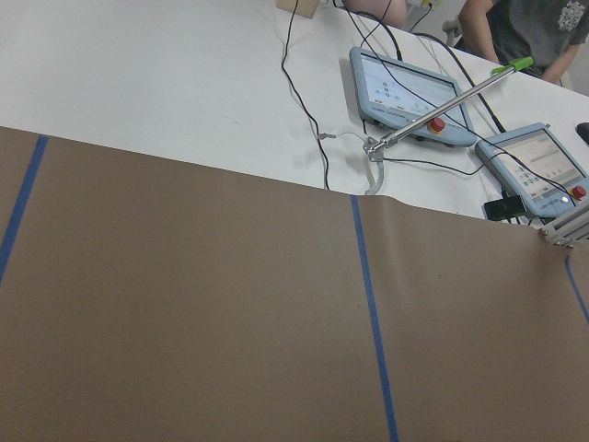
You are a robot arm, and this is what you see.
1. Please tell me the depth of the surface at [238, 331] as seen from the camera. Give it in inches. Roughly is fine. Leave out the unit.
18
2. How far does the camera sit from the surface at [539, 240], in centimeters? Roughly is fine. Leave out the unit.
69
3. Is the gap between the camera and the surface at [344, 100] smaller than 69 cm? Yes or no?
no
